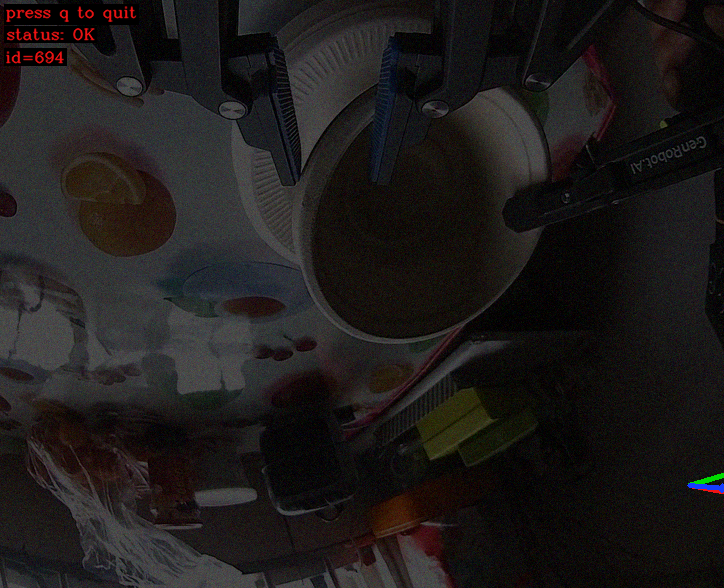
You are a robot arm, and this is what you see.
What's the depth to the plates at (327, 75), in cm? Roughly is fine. ~14 centimetres.
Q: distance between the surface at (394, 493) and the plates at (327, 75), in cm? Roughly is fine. ~74 centimetres.
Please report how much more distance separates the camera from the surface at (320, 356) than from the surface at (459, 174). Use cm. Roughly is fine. ~17 centimetres.
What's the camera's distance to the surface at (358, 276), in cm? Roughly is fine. ~17 centimetres.
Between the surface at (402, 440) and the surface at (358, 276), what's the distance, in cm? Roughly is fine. ~56 centimetres.
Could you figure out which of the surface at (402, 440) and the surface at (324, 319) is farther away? The surface at (402, 440).
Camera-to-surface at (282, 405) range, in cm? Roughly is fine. ~41 centimetres.
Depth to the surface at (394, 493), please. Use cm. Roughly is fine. ~65 centimetres.
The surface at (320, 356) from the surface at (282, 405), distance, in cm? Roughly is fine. ~11 centimetres.
